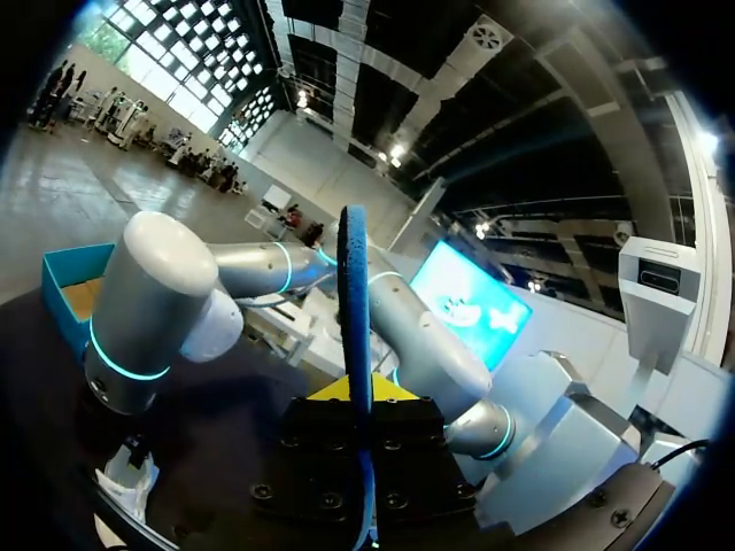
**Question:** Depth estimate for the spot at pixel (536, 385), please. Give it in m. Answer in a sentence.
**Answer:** The depth is 0.36 m.

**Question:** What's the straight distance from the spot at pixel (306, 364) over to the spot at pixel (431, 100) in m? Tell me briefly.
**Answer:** approx 5.91 m

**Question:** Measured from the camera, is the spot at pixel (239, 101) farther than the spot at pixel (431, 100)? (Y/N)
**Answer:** Y

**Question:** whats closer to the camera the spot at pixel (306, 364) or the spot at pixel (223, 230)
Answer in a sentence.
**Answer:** The spot at pixel (306, 364) is the nearer one.

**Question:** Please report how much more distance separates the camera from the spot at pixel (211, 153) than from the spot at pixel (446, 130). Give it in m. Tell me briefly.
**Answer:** 1.01 m farther.

